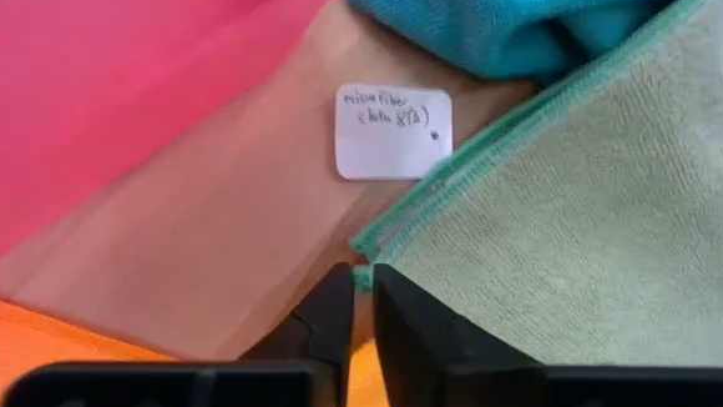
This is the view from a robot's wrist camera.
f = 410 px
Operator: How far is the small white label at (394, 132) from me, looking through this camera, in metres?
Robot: 0.166m
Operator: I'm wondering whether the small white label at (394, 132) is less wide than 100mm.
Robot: yes
